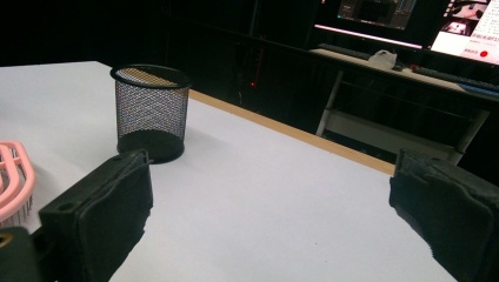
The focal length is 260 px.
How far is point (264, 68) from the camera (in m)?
2.088
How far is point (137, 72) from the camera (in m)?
0.315
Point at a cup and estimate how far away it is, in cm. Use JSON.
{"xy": [150, 111], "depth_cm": 27.6}
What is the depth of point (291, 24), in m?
1.763
